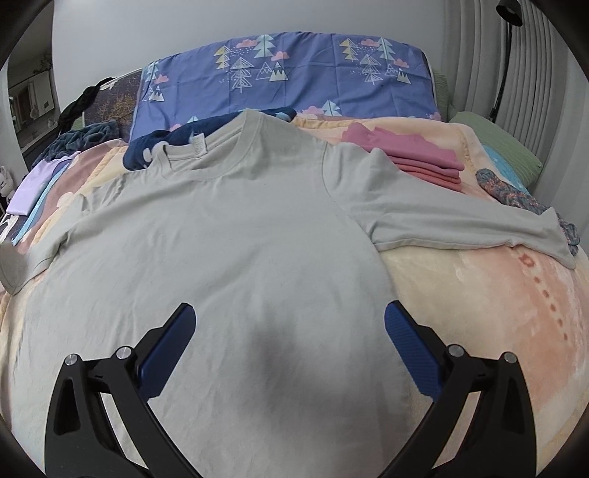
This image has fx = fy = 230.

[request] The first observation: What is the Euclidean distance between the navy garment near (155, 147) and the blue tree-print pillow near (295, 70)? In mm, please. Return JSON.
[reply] {"answer_mm": 768}
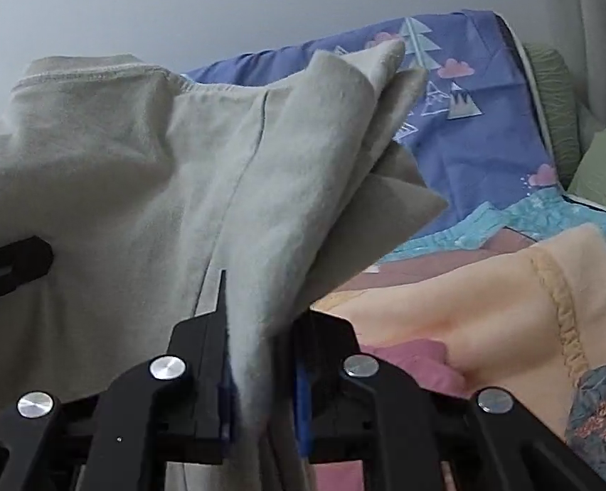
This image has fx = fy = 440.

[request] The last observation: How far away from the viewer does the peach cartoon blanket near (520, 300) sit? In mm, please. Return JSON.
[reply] {"answer_mm": 500}
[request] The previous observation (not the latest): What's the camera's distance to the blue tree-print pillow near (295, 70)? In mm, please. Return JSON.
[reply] {"answer_mm": 787}
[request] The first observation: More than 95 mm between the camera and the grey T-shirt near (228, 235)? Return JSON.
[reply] {"answer": true}
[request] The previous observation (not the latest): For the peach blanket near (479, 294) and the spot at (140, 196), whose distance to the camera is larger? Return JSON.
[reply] {"answer": "spot at (140, 196)"}
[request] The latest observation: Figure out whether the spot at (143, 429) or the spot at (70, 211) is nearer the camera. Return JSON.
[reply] {"answer": "spot at (143, 429)"}
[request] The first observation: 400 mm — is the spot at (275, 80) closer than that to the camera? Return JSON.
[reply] {"answer": false}
